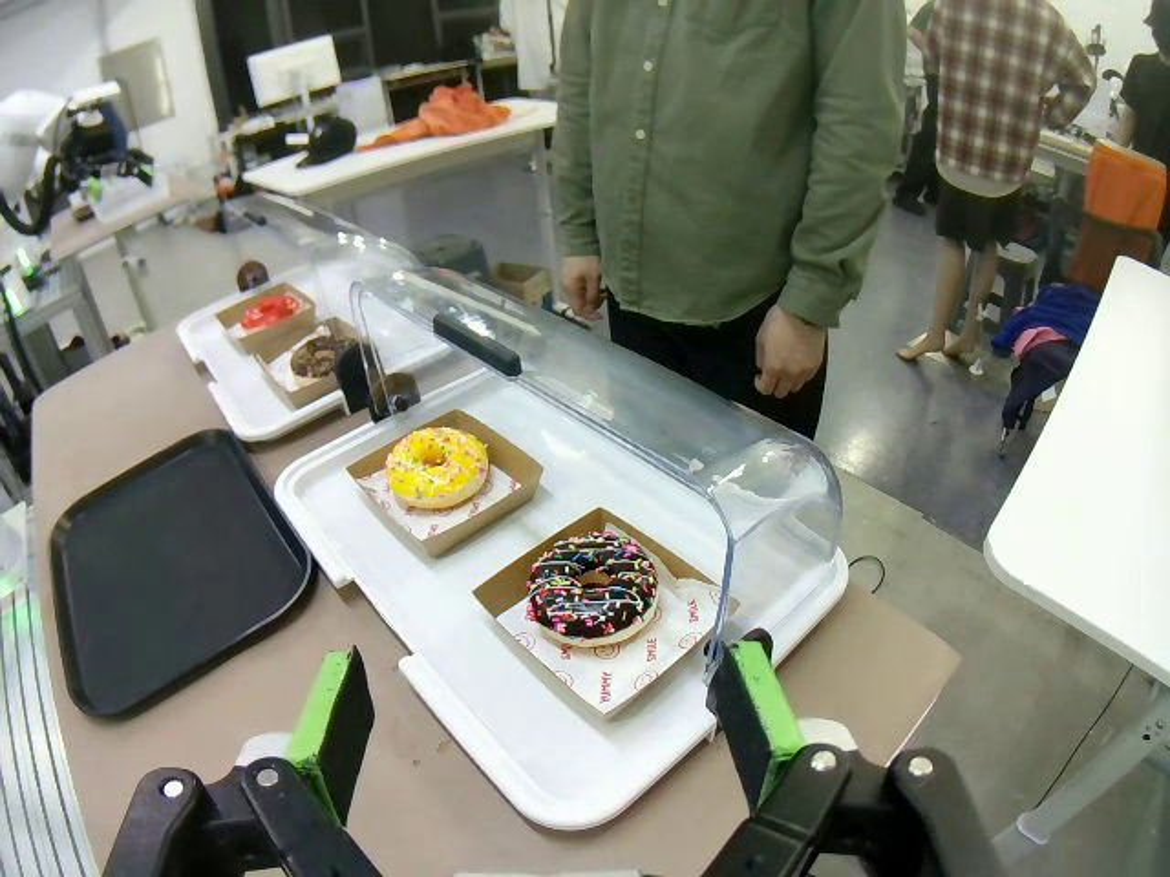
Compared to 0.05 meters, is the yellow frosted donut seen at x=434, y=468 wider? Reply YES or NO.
YES
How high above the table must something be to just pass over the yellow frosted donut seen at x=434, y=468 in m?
It reaches 0.040 meters.
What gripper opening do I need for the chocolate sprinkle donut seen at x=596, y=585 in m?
It's about 0.090 meters across.
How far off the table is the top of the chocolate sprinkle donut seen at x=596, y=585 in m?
Its top is 0.043 meters up.
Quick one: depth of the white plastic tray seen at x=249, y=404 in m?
0.751 meters, roughly.
